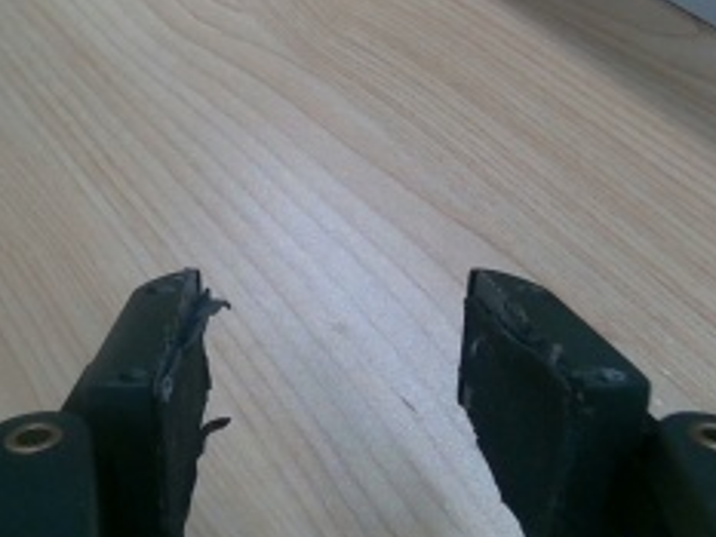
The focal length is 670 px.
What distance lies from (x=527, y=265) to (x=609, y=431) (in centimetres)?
10.4

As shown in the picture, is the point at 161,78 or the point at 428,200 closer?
the point at 428,200

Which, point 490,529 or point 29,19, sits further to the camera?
point 29,19

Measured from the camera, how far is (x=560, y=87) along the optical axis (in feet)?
0.665

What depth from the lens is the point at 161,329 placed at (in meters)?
0.080

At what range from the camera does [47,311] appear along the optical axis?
6.82 inches

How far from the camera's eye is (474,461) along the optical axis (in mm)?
152

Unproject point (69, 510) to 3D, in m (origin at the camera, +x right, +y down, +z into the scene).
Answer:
(-0.026, 0.022, 0.056)

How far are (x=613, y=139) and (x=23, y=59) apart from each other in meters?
0.190

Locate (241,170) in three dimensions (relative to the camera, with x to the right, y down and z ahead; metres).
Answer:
(-0.034, -0.029, 0.193)

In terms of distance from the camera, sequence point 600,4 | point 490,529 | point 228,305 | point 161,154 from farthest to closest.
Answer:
point 600,4
point 161,154
point 228,305
point 490,529

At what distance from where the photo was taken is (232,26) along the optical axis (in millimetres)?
222

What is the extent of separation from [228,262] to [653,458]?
0.127 m

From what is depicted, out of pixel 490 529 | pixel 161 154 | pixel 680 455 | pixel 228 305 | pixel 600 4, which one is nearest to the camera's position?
pixel 680 455

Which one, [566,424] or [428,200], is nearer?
[566,424]

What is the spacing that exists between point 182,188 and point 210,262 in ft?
0.089

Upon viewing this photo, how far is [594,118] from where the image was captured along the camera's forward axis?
0.197m

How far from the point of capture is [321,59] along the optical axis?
212 millimetres

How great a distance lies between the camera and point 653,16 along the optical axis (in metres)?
0.214

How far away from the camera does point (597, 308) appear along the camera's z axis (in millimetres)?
169

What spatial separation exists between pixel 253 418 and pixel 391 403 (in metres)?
0.033

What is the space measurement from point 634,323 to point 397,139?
3.13 inches

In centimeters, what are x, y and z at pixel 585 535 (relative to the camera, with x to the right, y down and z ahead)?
(2.6, 3.1, 7.8)
